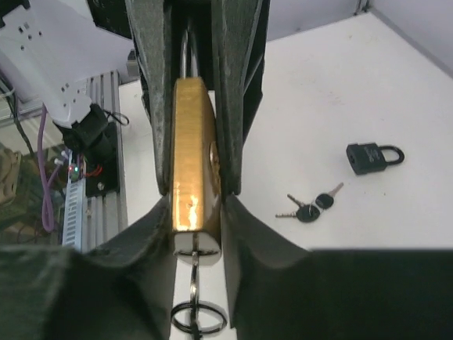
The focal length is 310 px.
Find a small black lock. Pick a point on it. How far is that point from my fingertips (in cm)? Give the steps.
Where the fingertips would meet: pixel (200, 195), depth ~ 14.9 cm
Small black lock: pixel (367, 158), depth ~ 51.7 cm
Ahead = object depth - fingertip depth = 51.7 - 14.9 = 36.8 cm
Right of the fingertips ~ 28.1 cm
Down from the fingertips ~ -1.8 cm
Straight-line distance = sqrt(ahead**2 + right**2 + down**2) = sqrt(36.8**2 + 28.1**2 + (-1.8)**2) = 46.3 cm
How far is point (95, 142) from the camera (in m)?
0.599
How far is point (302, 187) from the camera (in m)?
0.535
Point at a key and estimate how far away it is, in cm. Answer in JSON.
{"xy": [325, 200], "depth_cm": 50.6}
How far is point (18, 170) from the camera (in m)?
0.953
